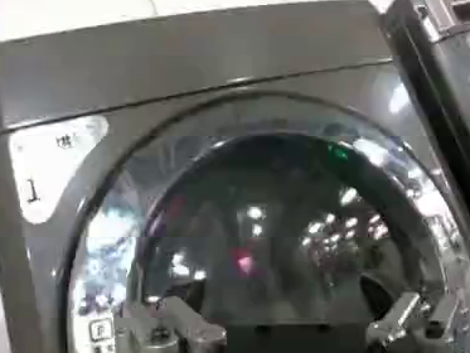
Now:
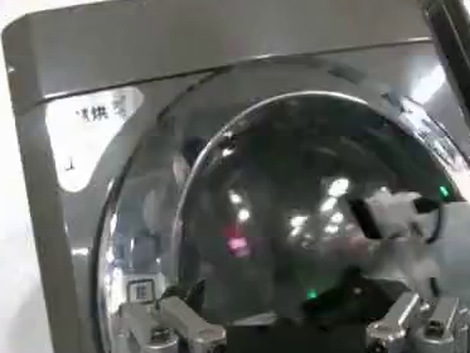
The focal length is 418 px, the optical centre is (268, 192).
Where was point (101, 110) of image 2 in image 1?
[65, 139]
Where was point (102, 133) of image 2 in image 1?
[67, 162]
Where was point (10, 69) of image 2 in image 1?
out of view
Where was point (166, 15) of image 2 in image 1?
[131, 43]
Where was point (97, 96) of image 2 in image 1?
[61, 126]
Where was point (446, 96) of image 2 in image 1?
[409, 116]
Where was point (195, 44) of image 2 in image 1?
[161, 71]
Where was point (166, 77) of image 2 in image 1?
[132, 105]
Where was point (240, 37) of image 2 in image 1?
[205, 63]
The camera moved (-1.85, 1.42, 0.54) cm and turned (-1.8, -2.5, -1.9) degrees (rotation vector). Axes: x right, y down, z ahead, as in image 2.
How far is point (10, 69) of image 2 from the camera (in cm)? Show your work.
Same point in image 1: out of view, so can't triangulate
Depth by eye ≈ 56.3 cm
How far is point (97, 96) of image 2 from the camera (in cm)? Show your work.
Same point in image 1: (61, 126)
Lens distortion: small
Without the rotation = (61, 126) rotated by (1.8, 2.5, 1.9) degrees = (85, 107)
Disparity in x = 85 − 97 = -12 px
Pixels from centre = 85 − 268 = -183 px
Depth = (focal length × move right − pixels from centre × move ahead) ÷ disparity = (418 × (-1.85) − (-183) × 0.54) ÷ (-12) = (-773.3 − (-98.82)) ÷ (-12) = -674.48 ÷ (-12) = 56.2 cm
